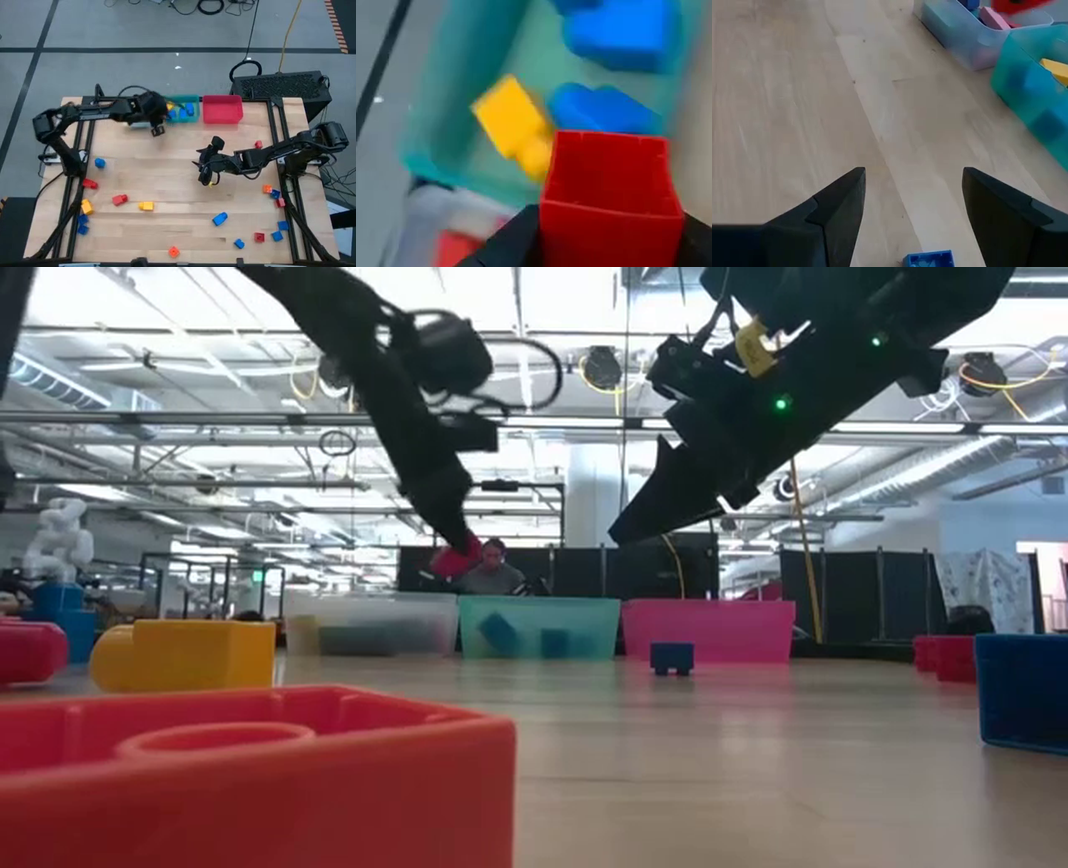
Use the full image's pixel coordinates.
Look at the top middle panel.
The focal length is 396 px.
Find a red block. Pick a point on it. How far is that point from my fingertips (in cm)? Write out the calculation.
Where the fingertips would meet: at (604, 228), depth ≈ 11.0 cm
Red block: at (608, 233), depth ≈ 8.7 cm
Forward = object depth - fingertip depth = 8.7 - 11.0 = -2.3 cm
Right of the fingertips ≈ -0.1 cm
Down from the fingertips ≈ -0.3 cm
Total distance = √(forward² + right² + down²) = √((-2.3)² + (-0.1)² + (-0.3)²) = 2.3 cm
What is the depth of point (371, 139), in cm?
142.1
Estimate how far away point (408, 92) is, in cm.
139.3
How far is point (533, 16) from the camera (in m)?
0.258
